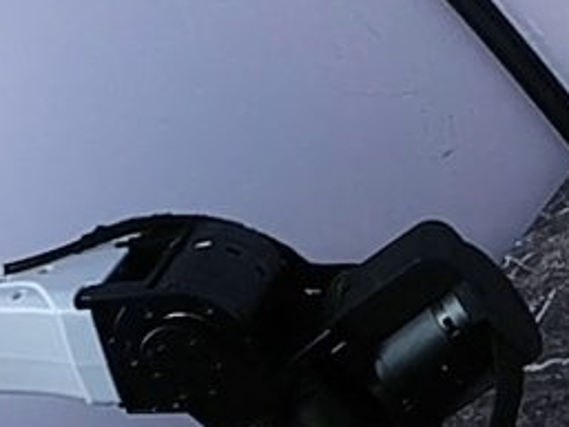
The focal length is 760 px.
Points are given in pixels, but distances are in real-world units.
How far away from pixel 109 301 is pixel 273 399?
2.96 inches

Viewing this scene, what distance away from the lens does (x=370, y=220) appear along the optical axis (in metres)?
0.81

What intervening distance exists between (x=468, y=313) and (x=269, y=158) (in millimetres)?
522

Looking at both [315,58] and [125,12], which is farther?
[315,58]

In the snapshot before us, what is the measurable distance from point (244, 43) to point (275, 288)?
51.8cm

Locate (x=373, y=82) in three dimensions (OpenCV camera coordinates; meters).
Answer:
(0.095, -0.144, 0.822)

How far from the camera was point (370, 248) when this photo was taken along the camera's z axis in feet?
2.64

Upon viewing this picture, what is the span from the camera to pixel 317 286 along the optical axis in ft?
1.06

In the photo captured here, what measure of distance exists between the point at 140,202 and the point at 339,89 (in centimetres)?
24.4

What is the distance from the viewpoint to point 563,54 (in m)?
0.82

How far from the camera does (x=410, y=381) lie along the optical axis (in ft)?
0.92

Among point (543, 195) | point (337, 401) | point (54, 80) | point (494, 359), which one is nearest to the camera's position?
point (494, 359)

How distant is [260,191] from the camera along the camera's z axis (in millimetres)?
772

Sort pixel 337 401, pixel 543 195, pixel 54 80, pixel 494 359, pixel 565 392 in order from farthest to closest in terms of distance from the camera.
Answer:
pixel 543 195
pixel 54 80
pixel 565 392
pixel 337 401
pixel 494 359

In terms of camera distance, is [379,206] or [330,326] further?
[379,206]

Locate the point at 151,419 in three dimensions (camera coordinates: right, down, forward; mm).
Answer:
(-131, 197, 709)

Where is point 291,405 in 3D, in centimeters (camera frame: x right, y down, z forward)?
(0.2, 7.7, 29.9)

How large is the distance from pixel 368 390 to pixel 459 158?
588 millimetres

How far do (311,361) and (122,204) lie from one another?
47.0 centimetres

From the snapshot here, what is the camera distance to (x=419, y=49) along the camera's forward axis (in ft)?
2.77

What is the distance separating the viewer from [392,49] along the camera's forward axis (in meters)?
0.83

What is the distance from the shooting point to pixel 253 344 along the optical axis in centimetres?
28.3

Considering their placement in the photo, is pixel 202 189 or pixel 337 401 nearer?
pixel 337 401
